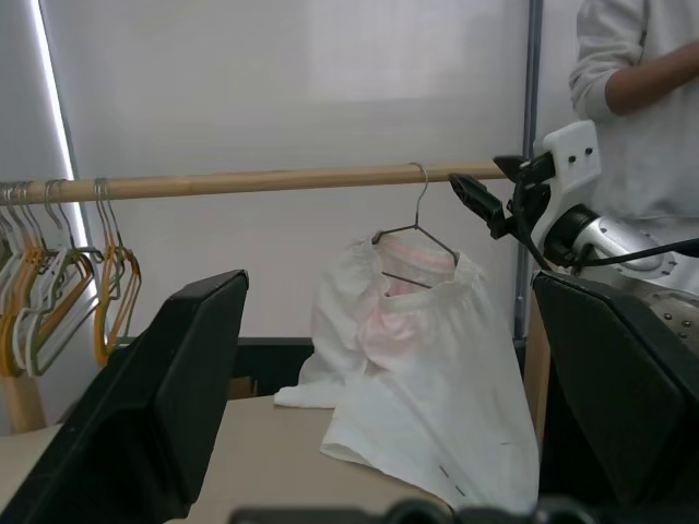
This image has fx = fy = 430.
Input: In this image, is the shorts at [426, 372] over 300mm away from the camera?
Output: Yep
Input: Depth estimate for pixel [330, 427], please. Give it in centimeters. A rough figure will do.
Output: 56cm
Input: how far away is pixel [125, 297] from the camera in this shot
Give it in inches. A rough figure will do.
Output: 28in
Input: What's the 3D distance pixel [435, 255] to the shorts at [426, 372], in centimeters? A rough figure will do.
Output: 18cm
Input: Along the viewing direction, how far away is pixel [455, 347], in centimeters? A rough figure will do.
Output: 60cm
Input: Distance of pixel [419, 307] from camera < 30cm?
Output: Nope
